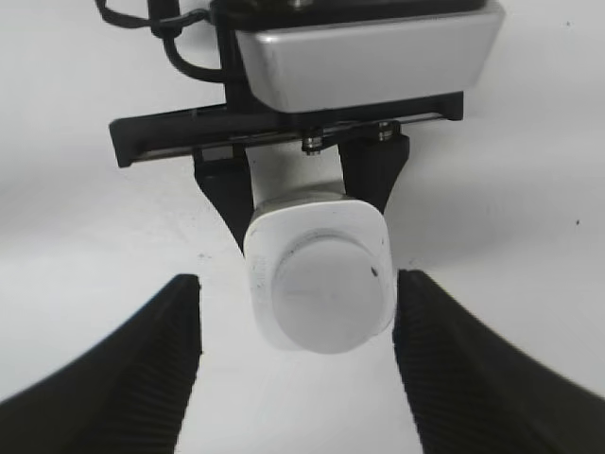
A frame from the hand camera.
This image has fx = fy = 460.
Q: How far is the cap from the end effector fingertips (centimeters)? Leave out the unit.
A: 3
